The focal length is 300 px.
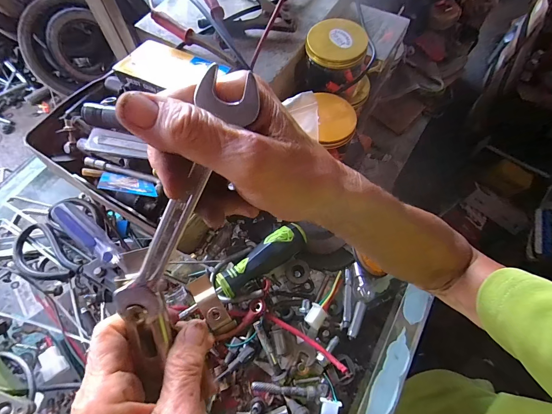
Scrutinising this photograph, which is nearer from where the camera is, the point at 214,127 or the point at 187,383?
the point at 214,127

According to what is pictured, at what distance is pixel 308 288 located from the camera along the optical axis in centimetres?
34.3

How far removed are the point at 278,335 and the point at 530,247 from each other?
3.784ft

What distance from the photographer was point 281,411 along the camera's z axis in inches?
11.15

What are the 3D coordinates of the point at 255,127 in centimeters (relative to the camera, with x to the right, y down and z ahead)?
(-1.0, -3.8, 14.5)

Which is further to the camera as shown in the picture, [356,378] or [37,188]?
[37,188]

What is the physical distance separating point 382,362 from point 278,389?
0.378 feet

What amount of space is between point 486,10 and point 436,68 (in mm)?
298

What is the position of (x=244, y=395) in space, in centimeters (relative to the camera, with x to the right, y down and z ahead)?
(-3.1, 18.8, 30.0)

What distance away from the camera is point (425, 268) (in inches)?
10.54

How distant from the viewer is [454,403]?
16.33 inches

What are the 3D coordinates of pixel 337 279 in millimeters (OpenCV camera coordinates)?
(70, 82, 342)

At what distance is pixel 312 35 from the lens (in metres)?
0.417

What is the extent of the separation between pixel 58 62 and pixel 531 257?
2.478 metres

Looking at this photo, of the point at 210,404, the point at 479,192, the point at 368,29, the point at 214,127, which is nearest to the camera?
the point at 214,127

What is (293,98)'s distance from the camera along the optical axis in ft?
1.124

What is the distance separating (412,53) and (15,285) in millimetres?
808

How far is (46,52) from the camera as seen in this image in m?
1.705

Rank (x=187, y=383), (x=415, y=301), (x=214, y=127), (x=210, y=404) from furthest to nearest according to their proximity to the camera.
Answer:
(x=415, y=301)
(x=210, y=404)
(x=187, y=383)
(x=214, y=127)

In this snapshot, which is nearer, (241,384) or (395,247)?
(395,247)

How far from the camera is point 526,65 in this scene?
149.9 centimetres

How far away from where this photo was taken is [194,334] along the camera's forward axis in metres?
0.194

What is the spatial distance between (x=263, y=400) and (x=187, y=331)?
15.3cm
